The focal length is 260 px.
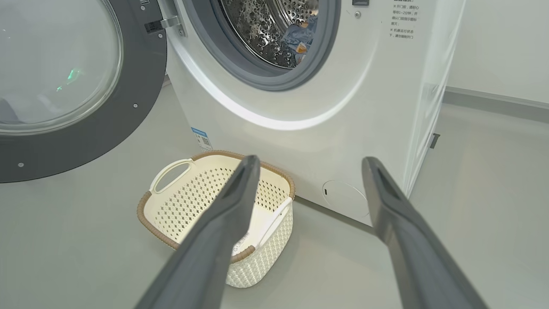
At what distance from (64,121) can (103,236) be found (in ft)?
1.136

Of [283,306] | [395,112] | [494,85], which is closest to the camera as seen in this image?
[395,112]

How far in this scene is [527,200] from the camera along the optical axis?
1.885 feet

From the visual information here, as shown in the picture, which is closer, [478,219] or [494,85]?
[478,219]

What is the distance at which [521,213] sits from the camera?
1.806 feet

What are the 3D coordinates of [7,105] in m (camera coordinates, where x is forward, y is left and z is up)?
(0.407, 0.388, 0.071)

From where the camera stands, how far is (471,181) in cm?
64.8

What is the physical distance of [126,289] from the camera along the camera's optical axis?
56.1 cm

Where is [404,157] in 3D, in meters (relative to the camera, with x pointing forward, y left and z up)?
(0.411, -0.211, -0.004)

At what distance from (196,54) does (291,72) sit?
24.1 centimetres

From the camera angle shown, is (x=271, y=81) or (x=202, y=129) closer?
(x=271, y=81)

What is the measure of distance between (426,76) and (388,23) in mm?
91

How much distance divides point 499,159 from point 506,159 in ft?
0.069

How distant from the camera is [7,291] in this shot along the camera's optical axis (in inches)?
23.23

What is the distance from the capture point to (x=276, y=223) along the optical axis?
464 millimetres

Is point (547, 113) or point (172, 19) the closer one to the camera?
point (172, 19)

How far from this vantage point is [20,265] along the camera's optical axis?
641 millimetres

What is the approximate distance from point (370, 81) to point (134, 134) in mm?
972

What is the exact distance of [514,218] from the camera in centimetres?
54.5

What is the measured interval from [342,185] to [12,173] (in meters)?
0.557

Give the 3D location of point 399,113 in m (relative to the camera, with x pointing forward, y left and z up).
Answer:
(0.372, -0.182, 0.061)

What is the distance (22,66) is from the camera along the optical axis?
1.338 ft

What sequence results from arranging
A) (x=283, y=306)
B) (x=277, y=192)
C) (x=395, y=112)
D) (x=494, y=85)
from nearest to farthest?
(x=395, y=112)
(x=283, y=306)
(x=277, y=192)
(x=494, y=85)
